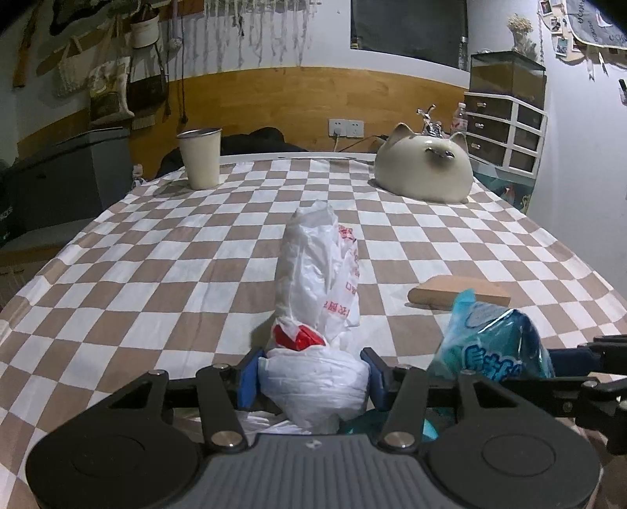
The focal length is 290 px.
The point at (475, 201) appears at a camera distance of 45 cm.
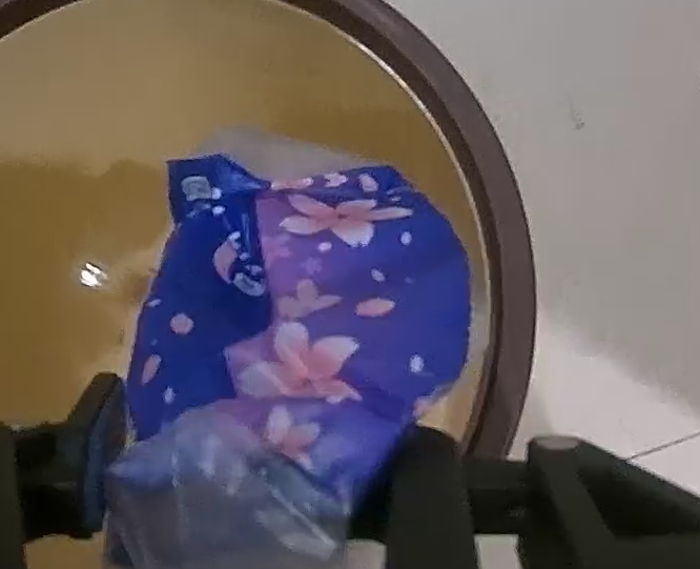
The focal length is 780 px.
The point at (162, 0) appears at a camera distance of 26 cm.
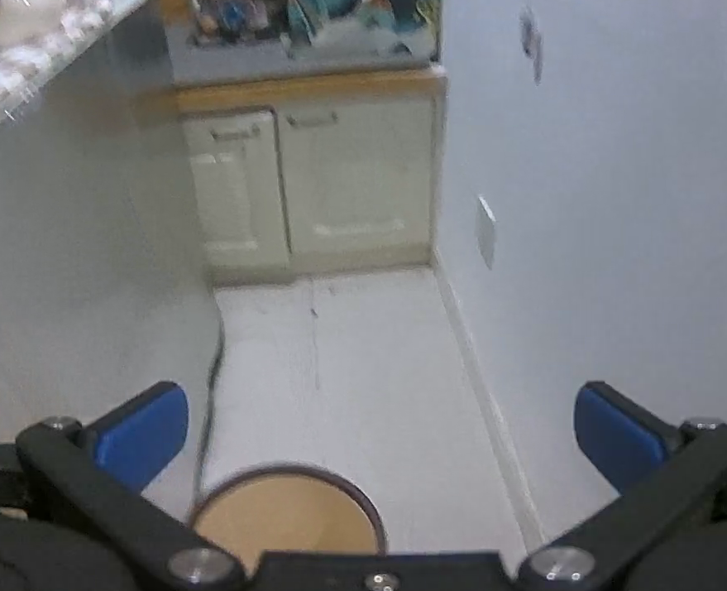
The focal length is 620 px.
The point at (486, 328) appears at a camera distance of 112 cm.
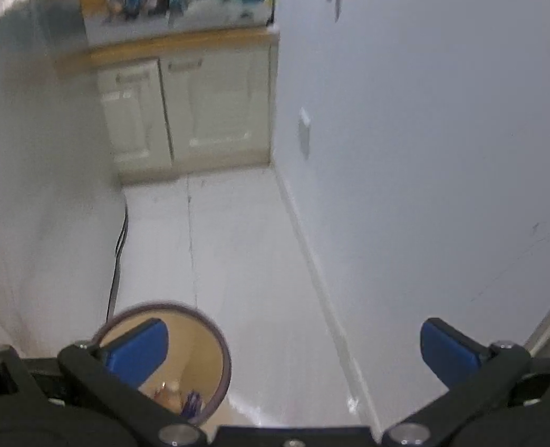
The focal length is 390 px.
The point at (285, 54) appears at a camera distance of 104 cm.
